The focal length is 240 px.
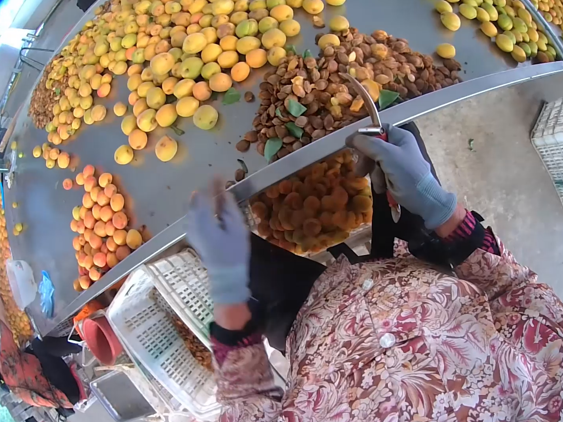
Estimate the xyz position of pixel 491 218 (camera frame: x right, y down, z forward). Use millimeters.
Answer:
(727, 2, 612)

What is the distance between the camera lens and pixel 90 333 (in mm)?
717

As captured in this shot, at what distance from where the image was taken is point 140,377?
0.658m

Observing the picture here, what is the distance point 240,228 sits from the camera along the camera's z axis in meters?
0.274

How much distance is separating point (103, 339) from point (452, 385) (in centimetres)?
119.1

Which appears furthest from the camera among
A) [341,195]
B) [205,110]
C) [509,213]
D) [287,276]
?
[509,213]

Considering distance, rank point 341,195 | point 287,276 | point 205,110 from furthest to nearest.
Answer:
point 341,195
point 287,276
point 205,110

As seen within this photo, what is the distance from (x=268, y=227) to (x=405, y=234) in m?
0.394

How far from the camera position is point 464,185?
0.650 metres

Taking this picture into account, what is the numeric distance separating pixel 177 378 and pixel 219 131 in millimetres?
876

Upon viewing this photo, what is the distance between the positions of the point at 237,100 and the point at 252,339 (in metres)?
0.378

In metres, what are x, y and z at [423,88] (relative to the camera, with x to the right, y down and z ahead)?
(0.224, -0.206, 0.309)

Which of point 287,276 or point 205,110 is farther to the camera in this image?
point 287,276

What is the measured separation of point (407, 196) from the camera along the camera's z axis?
23.6 centimetres

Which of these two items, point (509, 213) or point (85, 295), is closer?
point (85, 295)

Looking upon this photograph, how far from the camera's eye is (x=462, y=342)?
5.14 inches

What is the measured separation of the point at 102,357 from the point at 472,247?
1.318m

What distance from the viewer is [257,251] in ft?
1.536

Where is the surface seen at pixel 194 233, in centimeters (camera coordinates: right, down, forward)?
(-10.2, 2.5, 27.0)

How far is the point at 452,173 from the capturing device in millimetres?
658

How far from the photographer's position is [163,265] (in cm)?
68.4

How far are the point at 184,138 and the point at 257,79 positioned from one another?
0.175 m
